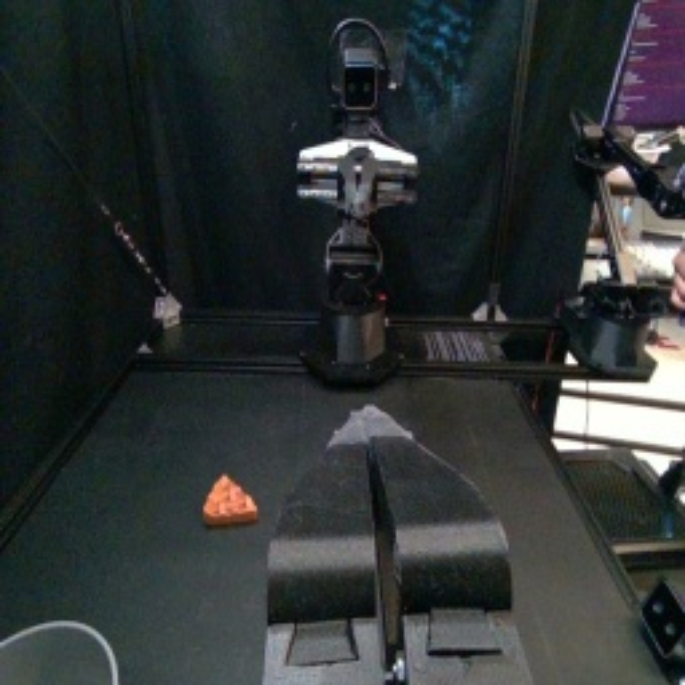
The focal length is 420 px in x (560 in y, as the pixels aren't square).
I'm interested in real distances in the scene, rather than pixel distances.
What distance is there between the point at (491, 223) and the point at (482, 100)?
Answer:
21.0 centimeters.
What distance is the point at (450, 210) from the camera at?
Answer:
100.1 centimeters.
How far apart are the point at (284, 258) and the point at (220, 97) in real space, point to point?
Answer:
30.7 centimeters.
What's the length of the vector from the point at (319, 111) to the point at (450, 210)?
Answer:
35.2 centimeters.
